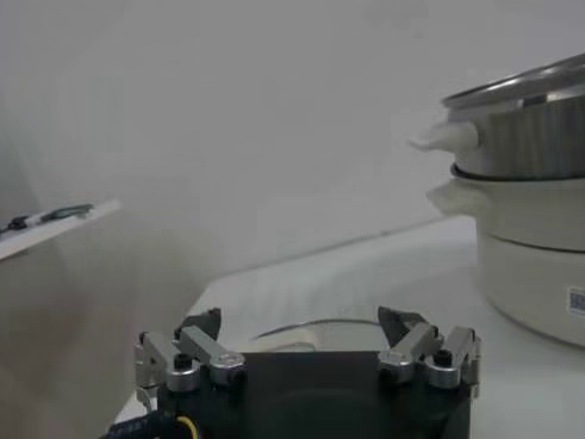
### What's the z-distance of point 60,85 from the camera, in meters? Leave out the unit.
0.733

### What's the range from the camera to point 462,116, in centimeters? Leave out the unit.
34.7

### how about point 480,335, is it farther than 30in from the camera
no

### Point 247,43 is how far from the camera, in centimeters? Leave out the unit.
68.7

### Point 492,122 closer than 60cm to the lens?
yes

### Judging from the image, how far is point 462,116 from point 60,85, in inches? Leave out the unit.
28.7

